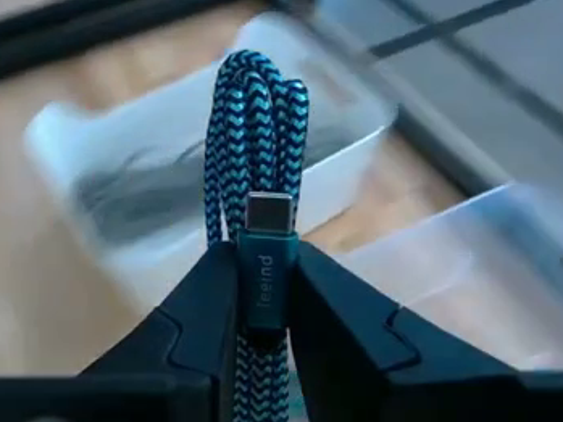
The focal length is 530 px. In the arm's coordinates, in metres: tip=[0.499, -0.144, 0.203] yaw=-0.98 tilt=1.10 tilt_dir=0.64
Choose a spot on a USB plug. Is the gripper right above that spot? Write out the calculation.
USB plug: pixel (266, 218)
Going straight down, the gripper lands at: (272, 270)
Offset right in the image ≈ -0.001 m
Offset up in the image ≈ -0.002 m
Image right, in the arm's axes = (cos(yaw), sin(yaw)) = (cos(-0.98), sin(-0.98)) = (0.557, -0.830)
Image up, in the arm's axes = (-sin(yaw), cos(yaw)) = (0.830, 0.557)
Move = offset right × image right + offset up × image up = -0.001 × (0.557, -0.830) + (-0.002) × (0.830, 0.557) = (-0.002, 0.000) m
Target = tip + move = (0.499, -0.144) + (-0.002, 0.000) = (0.497, -0.144) m
Length of the move = √((-0.002)² + 0.000²) = 0.002 m
Lined up (within 0.02 m)? 0.002 < 0.02, so yes
